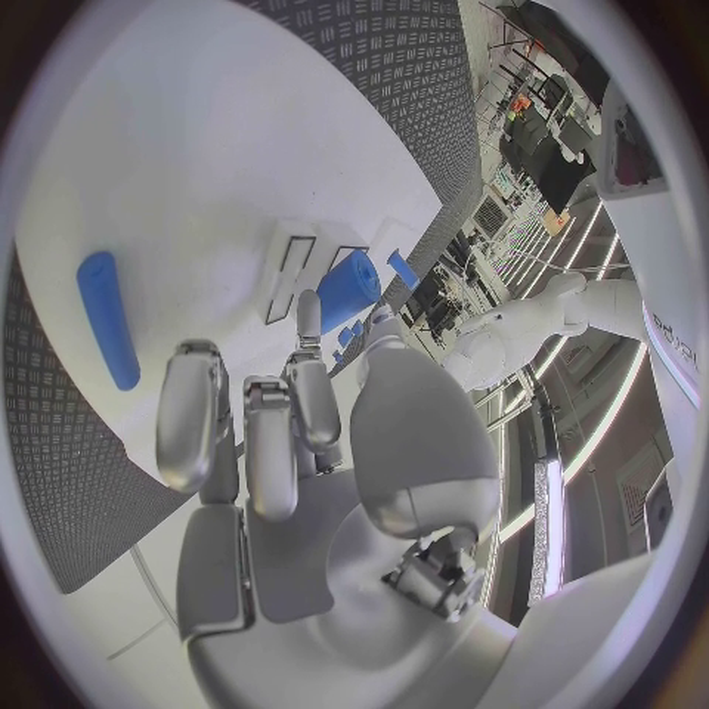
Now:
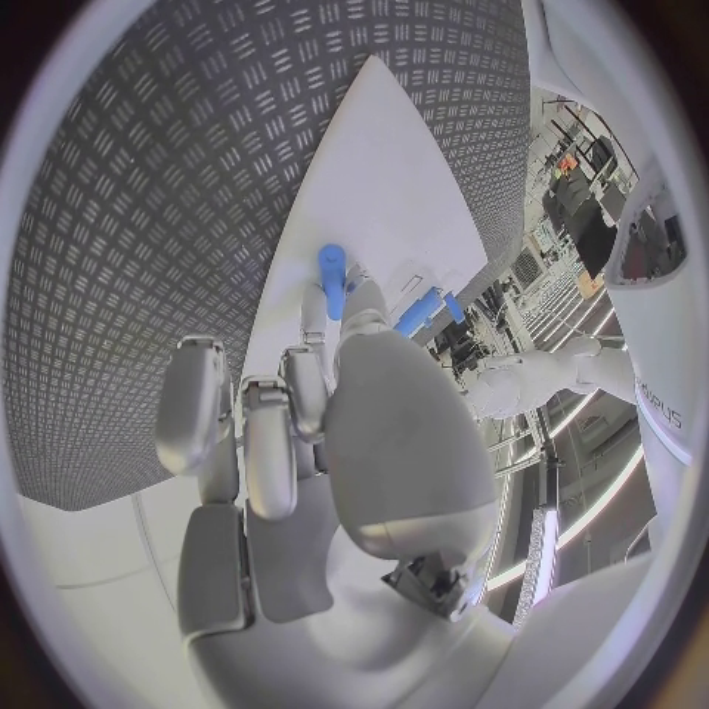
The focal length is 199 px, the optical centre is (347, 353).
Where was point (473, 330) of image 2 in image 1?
[445, 289]
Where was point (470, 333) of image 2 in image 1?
[442, 292]
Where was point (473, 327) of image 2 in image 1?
[444, 286]
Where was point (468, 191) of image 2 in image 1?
[373, 88]
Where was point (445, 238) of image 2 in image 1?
[357, 172]
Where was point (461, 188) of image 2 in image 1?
[354, 82]
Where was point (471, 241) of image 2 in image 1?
[409, 176]
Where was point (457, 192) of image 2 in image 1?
[348, 90]
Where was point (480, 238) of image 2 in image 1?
[423, 172]
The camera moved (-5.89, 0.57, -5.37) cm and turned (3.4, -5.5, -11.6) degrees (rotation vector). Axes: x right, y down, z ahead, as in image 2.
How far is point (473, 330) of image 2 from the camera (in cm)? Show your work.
Same point in image 1: (445, 289)
Lens distortion: too large to triangulate
Estimated depth: about 153.7 cm
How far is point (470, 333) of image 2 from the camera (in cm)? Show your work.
Same point in image 1: (442, 292)
Lens distortion: too large to triangulate
Estimated depth: about 154.0 cm
